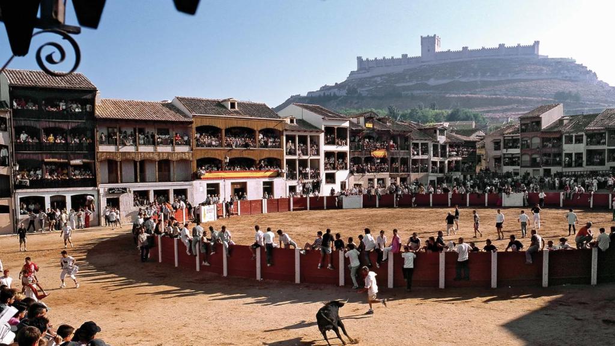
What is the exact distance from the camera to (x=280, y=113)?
59.7m

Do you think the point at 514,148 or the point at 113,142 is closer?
the point at 113,142

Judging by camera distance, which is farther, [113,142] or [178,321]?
[113,142]

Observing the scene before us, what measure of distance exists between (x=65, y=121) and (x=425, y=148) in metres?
45.3

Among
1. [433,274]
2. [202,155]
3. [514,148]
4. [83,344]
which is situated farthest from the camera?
[514,148]

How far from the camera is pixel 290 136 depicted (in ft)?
169

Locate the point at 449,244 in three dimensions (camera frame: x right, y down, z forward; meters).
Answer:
(4.82, 2.43, 16.17)

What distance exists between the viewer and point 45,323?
7.53 m

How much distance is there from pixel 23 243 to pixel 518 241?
82.9ft

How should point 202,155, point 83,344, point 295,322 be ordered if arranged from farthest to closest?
point 202,155
point 295,322
point 83,344

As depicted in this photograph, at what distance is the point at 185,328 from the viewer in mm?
12219

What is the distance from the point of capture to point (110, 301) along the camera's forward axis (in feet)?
49.4

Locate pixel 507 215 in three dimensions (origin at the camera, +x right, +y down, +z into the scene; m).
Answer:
(14.40, 3.09, 34.28)

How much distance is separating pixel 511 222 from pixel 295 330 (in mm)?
23013

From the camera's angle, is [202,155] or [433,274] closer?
[433,274]

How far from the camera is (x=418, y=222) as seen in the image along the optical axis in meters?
32.4

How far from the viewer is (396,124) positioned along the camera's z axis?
6494cm

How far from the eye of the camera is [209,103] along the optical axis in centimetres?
4684

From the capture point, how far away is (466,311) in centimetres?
1315

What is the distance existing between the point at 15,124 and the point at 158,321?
27.8 m

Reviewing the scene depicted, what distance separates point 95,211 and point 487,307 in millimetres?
31211

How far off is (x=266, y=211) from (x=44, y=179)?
17216 mm

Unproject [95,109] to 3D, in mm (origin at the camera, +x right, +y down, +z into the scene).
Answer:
(-16777, -5021, 37781)
